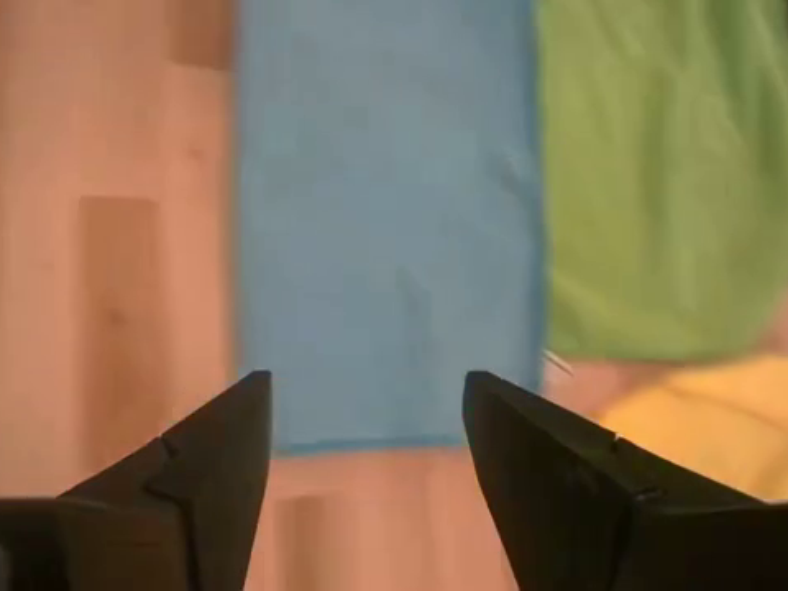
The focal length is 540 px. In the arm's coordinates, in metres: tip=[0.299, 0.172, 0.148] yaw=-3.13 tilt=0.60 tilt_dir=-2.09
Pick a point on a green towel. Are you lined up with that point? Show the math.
Green towel: at (687, 96)
Where the gripper would land if lowered straight down: (233, 384)
Offset right in the picture ≈ 0.350 m
Offset up in the picture ≈ 0.220 m
Picture right, in the arm's axes = (cos(yaw), sin(yaw)) = (cos(-3.13), sin(-3.13)) = (-1.000, -0.012)
Picture up, in the arm's axes = (-sin(yaw), cos(yaw)) = (0.012, -1.000)
Move = offset right * picture right + offset up * picture up = 0.350 * (-1.000, -0.012) + 0.220 * (0.012, -1.000) = (-0.347, -0.224) m
Target = tip + move = (0.299, 0.172) + (-0.347, -0.224) = (-0.048, -0.052) m
Distance to move = sqrt((-0.347)^2 + (-0.224)^2) = 0.413 m
Lined up (within 0.02 m)? 0.413 >= 0.02, so no
